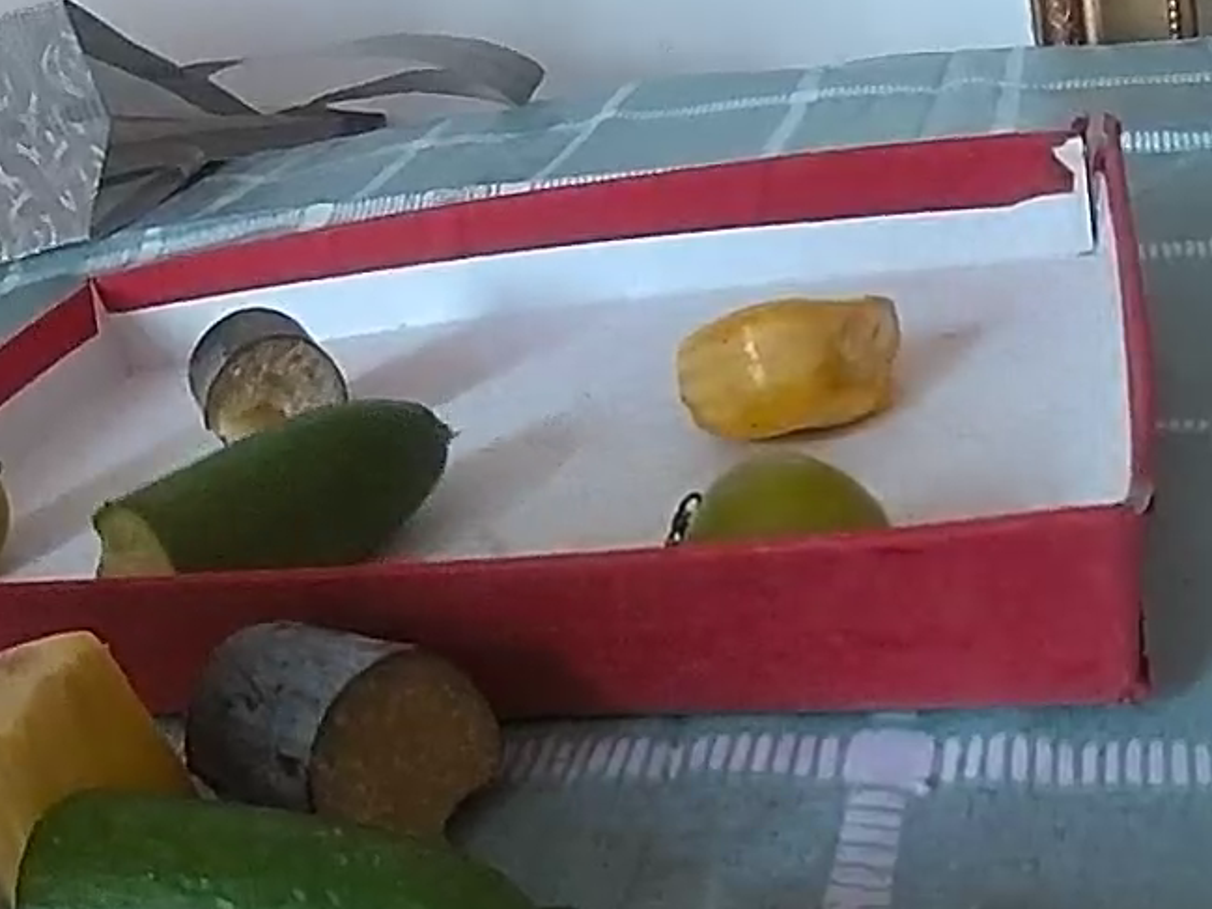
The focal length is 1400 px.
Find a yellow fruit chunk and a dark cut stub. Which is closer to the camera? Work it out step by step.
Yellow fruit chunk: at (790, 368), depth ≈ 28.0 cm
Dark cut stub: at (266, 368), depth ≈ 31.6 cm
Depths: 28.0 < 31.6
Closer to the camera: yellow fruit chunk
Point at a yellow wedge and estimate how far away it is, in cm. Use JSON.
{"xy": [53, 741], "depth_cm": 18.2}
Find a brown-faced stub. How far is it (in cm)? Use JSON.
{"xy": [352, 721], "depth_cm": 19.0}
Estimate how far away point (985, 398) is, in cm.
29.2
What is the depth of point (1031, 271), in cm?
34.1
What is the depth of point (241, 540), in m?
0.245
